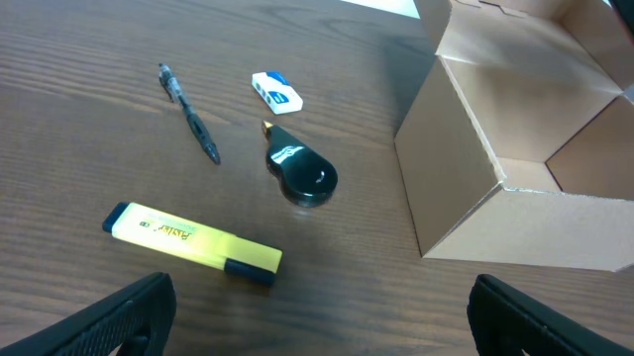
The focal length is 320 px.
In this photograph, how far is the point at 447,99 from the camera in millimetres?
239

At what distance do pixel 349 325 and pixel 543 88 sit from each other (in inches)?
10.92

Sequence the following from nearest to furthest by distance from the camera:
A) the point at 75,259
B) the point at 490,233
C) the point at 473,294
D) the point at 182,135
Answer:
the point at 473,294 → the point at 75,259 → the point at 490,233 → the point at 182,135

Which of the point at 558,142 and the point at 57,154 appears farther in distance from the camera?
the point at 558,142

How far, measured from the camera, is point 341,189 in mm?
280

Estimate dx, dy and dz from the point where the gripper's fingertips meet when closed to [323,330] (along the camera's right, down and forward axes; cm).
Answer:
(0.3, 6.3, 10.9)

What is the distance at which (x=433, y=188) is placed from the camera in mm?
246

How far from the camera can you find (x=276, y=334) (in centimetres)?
19.7

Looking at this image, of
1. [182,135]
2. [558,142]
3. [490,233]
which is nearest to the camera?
[490,233]

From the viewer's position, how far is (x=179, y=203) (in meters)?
0.238

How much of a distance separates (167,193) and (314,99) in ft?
0.603

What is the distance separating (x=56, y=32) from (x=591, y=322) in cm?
55.8

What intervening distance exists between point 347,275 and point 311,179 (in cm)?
7.8

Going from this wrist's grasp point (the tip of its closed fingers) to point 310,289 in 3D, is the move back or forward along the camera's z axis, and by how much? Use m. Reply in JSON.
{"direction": "forward", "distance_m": 0.124}

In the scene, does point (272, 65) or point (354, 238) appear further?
point (272, 65)

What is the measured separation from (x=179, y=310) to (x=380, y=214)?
16.6 centimetres

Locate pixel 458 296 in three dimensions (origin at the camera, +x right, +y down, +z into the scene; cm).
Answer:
(10.4, 8.8, 24.0)

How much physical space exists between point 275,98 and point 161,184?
0.435 feet

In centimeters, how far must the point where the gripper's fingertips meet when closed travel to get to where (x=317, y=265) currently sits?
13.9

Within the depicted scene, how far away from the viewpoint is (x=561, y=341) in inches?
2.45

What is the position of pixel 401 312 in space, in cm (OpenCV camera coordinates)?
(5.7, 9.4, 22.3)

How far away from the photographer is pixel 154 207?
23.1 centimetres

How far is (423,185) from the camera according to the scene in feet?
0.856

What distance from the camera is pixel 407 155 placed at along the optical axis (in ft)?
0.976

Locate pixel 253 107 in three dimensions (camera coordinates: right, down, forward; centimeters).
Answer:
(-6.7, -7.2, 32.2)

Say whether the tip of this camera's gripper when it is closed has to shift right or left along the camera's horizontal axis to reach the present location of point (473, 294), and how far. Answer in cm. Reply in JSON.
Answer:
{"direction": "right", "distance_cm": 4.7}

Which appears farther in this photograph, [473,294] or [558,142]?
[558,142]
